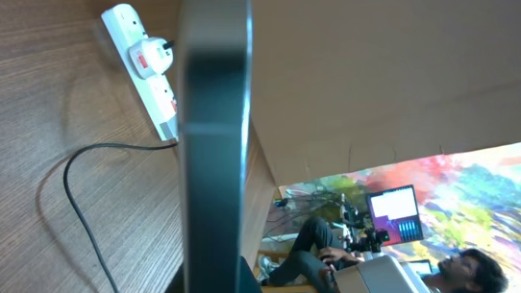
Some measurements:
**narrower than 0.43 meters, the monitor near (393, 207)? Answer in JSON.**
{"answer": true}

